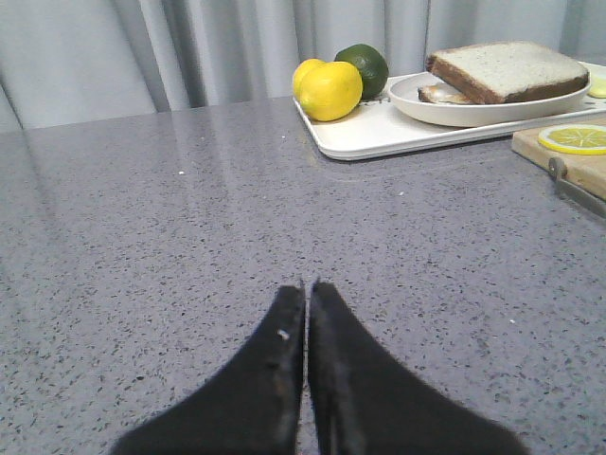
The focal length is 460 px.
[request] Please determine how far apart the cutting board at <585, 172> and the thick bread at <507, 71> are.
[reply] 7.3 in
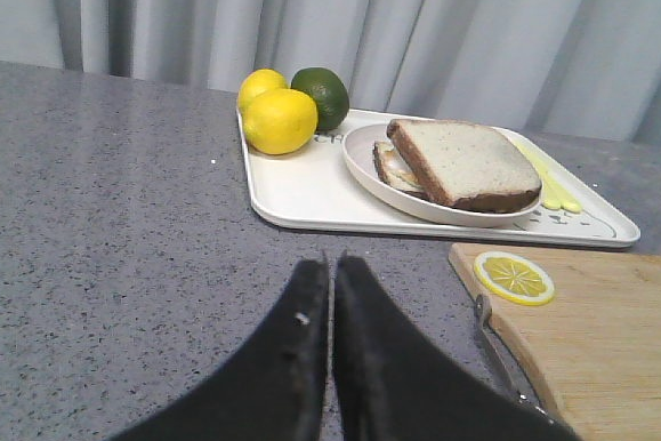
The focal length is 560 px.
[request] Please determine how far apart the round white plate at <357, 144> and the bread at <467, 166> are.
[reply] 5.4 in
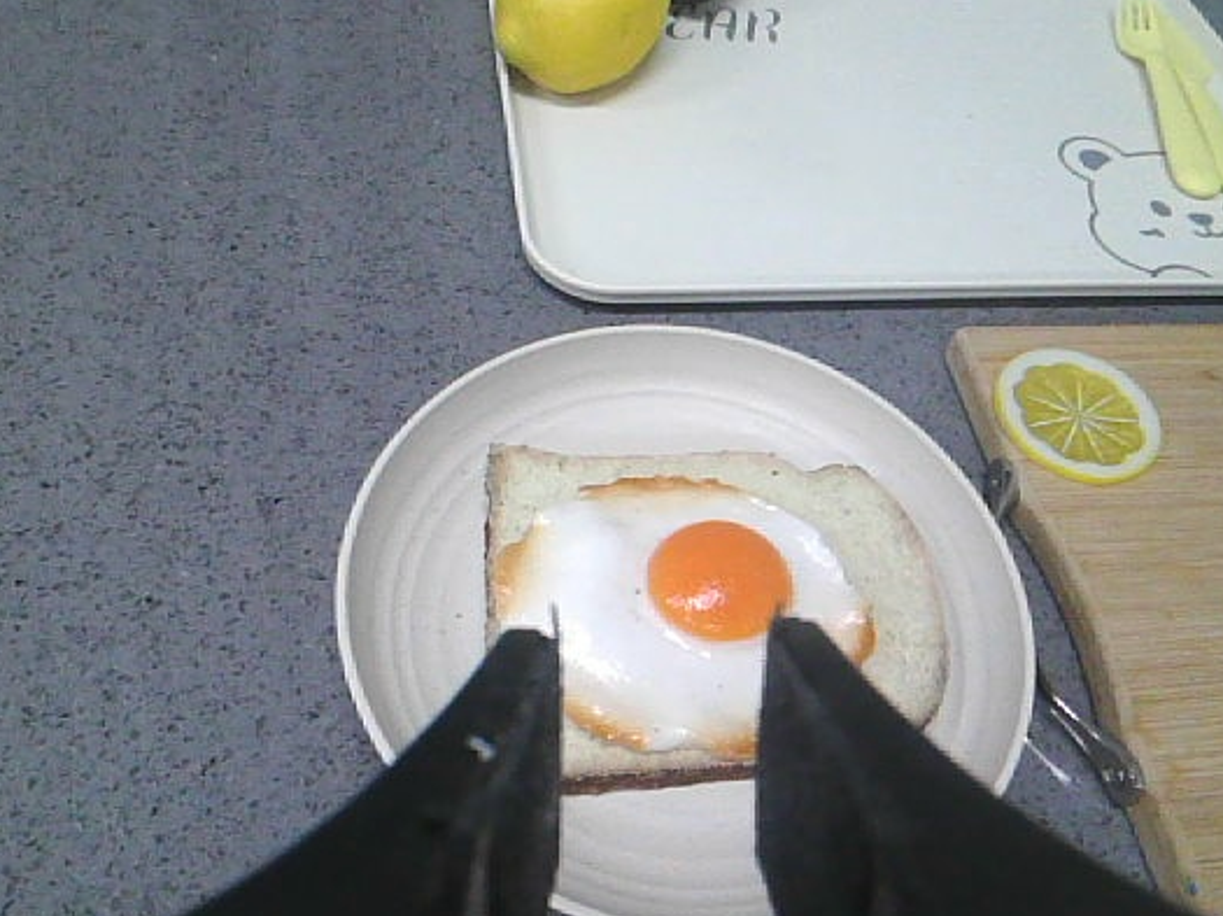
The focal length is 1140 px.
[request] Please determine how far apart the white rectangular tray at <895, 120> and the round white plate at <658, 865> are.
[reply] 14.3 in
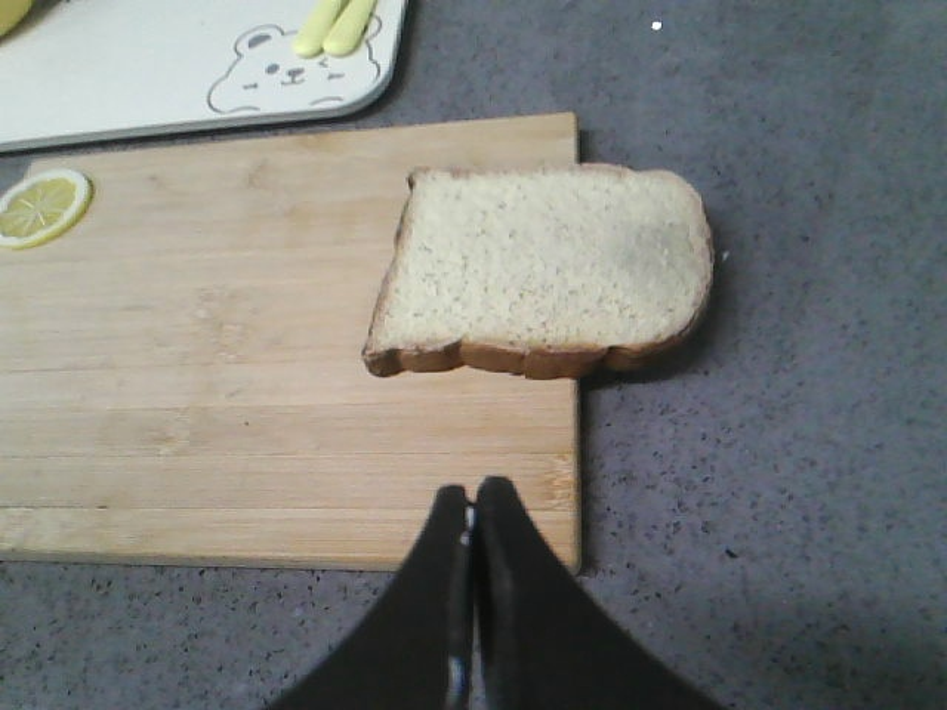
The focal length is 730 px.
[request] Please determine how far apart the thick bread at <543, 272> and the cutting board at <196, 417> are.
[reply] 6.4 in
